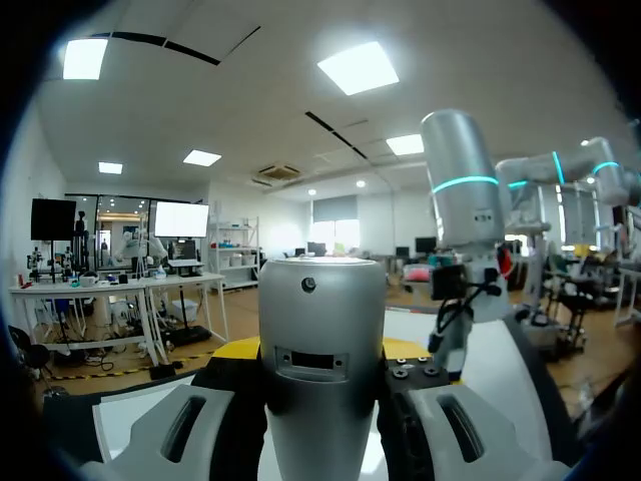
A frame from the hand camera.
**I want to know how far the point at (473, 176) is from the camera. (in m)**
0.19

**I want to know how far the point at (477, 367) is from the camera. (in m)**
0.30

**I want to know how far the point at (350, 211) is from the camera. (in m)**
5.64

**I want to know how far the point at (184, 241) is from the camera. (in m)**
1.92

